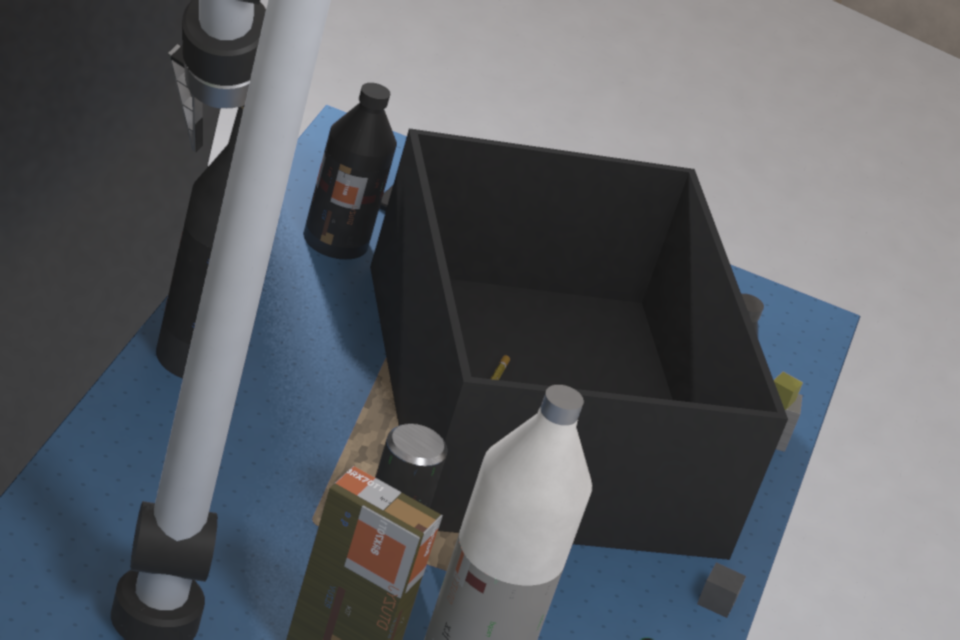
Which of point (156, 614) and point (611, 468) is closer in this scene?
point (156, 614)

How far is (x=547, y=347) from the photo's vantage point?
2.50m

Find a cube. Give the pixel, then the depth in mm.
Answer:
[787,388], 2429 mm

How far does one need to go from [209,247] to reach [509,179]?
38.2cm

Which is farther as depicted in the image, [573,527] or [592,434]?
[592,434]

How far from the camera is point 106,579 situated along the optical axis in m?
2.08

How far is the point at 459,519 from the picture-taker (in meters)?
2.23

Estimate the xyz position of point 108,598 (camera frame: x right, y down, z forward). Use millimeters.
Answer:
(-307, 230, 2060)

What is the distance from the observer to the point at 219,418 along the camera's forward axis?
6.296 feet

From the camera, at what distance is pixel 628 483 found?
2233mm

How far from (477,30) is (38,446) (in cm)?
202.2

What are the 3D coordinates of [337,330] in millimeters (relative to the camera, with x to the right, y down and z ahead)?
(-140, 10, 2443)

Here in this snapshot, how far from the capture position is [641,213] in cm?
254.2

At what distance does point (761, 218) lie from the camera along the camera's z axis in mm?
4227

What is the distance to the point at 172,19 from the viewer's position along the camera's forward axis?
2.51 m

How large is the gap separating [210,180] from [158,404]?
217 mm

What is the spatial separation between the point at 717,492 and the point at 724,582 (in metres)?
0.08
